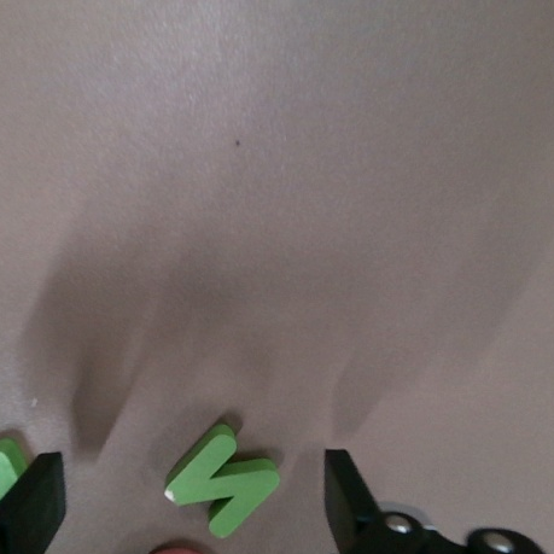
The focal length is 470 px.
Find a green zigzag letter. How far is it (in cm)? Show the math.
Location: (226, 479)
Edge pixels: (187, 453), (255, 507)
Size in pixels = sqrt((255 - 187)^2 + (507 - 453)^2) = 87 px
Physical size: about 3.1 cm
Distance = focal length * physical size / size in pixels = 470 * 3.1 / 87 = 16.7 cm
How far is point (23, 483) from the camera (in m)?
0.13
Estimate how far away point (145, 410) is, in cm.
16.0
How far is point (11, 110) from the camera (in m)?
0.14
